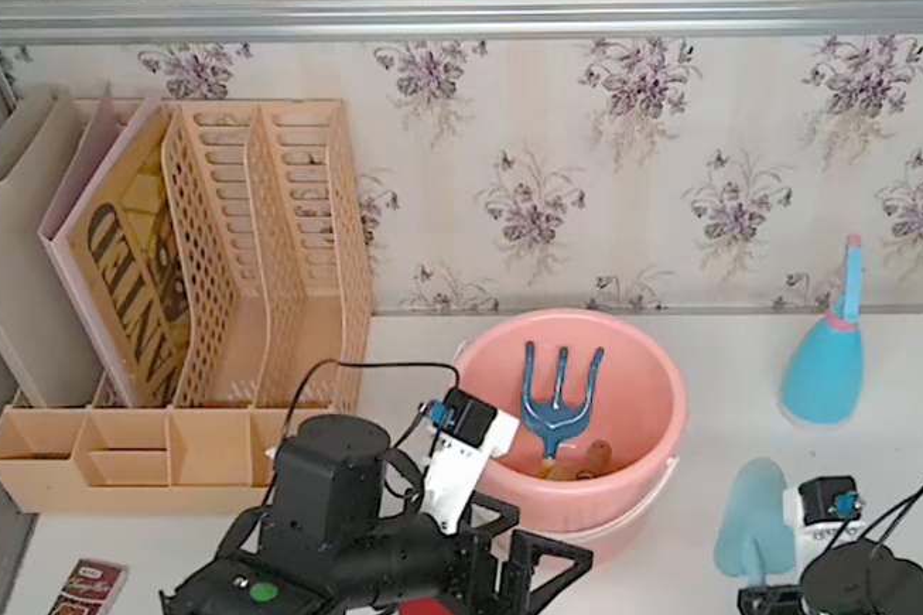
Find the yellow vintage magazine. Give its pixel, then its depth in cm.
(126, 256), 96.9 cm
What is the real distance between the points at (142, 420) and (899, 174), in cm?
84.6
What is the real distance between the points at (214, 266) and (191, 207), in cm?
8.6
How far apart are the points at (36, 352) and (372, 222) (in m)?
0.388
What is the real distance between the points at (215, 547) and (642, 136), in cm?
68.5
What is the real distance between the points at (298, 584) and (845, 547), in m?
0.323
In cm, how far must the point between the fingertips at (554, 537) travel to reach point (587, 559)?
5.1
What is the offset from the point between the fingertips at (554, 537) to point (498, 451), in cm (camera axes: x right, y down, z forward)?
-3.9, -6.7, -6.6
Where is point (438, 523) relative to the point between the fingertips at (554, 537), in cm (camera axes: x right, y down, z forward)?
-7.8, -1.8, -7.2
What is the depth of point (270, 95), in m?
1.065
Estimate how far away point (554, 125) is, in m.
1.095
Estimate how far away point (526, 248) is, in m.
1.211
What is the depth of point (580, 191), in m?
1.161
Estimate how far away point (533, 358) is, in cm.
100.5
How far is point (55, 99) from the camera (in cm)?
99.6
